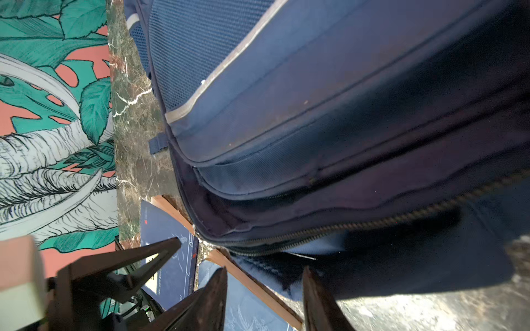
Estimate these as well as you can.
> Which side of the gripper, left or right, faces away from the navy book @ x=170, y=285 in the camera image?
Right.
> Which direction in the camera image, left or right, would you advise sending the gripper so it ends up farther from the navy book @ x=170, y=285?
Right.
